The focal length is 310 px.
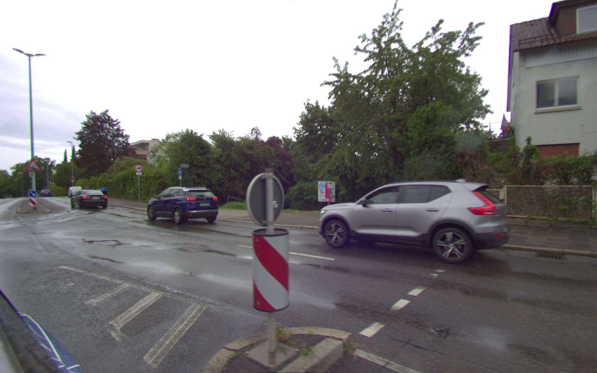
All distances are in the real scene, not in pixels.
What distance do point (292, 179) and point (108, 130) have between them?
4164 cm

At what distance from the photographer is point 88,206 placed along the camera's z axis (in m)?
22.8

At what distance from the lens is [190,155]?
26.2 meters

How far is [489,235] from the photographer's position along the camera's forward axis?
5684 millimetres

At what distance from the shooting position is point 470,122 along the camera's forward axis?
56.8 feet

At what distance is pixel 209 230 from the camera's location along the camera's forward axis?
1181cm

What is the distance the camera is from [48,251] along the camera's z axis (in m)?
7.69

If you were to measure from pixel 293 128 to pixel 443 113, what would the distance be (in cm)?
2078

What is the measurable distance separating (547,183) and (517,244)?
20.4 feet

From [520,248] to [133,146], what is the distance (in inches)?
3005

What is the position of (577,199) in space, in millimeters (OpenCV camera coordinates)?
(8465, 401, 9253)

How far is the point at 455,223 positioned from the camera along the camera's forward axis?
19.6ft

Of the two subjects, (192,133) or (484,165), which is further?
(192,133)

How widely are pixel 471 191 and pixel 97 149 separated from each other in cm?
6159

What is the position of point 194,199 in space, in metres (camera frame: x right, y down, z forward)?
(-4.05, 0.57, 12.64)

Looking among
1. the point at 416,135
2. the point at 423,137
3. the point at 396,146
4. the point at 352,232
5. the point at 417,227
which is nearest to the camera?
the point at 417,227

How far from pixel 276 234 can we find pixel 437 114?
8.27 meters

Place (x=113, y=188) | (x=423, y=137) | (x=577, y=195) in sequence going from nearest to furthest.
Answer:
(x=577, y=195), (x=423, y=137), (x=113, y=188)

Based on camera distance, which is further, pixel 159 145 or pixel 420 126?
pixel 159 145

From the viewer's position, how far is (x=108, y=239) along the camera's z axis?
31.0 ft

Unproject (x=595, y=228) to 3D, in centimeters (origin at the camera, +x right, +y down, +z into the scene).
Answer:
(861, 120, 885)

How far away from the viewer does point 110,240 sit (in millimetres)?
9345

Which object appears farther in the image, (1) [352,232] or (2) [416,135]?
(2) [416,135]
